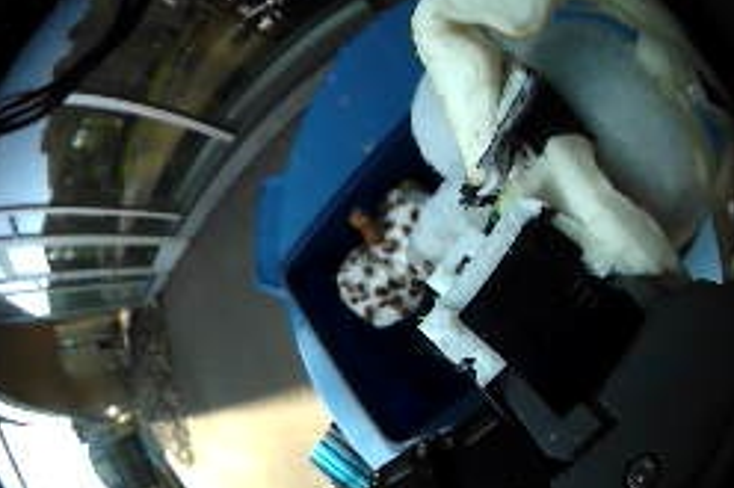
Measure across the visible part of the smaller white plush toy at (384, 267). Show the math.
Actual size ≈ 12.3 cm
Endpoints: (384, 196), (384, 326)
Size in pixels = 326 - 196 = 130 px
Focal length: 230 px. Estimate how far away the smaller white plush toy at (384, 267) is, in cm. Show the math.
Distance from the camera = focal length × actual size / size in pixels = 230 × 12.3 / 130 = 21.8 cm
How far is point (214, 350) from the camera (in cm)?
205.1
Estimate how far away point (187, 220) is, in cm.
188.1
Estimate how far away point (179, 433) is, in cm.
297.9
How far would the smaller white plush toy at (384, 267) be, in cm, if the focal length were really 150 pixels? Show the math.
Distance from the camera = focal length × actual size / size in pixels = 150 × 12.3 / 130 = 14.2 cm
